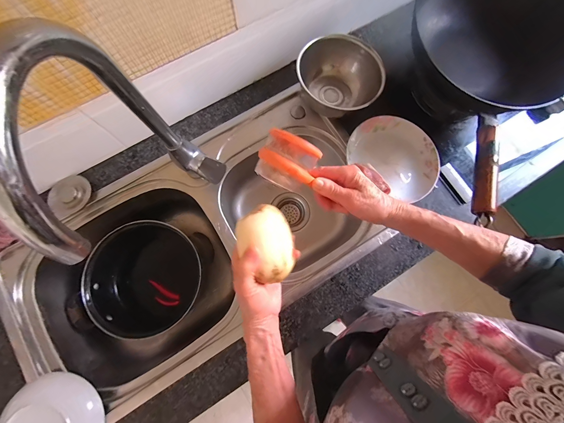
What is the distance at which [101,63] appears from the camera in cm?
22.8

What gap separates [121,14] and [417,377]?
539mm

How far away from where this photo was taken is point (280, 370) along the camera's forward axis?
0.297 meters

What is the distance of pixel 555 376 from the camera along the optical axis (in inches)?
6.04

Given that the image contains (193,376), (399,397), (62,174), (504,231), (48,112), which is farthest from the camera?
(504,231)

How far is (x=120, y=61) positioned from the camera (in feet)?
1.241

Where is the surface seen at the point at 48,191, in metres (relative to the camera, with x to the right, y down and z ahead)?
(-0.483, -0.040, 0.505)

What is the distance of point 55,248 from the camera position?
18.0 cm

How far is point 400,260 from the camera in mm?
505

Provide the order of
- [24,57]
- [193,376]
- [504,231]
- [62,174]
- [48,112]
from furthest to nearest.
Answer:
[504,231] > [62,174] > [193,376] > [48,112] > [24,57]

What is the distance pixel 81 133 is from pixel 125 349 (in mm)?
481

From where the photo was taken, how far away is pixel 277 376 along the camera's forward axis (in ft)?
0.963

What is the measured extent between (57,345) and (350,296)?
1.925 ft

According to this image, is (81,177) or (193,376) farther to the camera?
(81,177)

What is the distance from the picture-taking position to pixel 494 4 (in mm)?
484

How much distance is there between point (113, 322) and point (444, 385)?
0.630 metres

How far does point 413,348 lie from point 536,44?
0.623 meters

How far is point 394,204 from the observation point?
31.3cm

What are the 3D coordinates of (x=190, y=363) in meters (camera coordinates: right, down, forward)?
(-0.171, 0.284, 0.456)

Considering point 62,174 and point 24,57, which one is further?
point 62,174

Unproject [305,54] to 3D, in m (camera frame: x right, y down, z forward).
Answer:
(0.047, -0.321, 0.497)

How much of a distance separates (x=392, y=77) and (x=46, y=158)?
2.521 feet

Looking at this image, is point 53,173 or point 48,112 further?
point 53,173
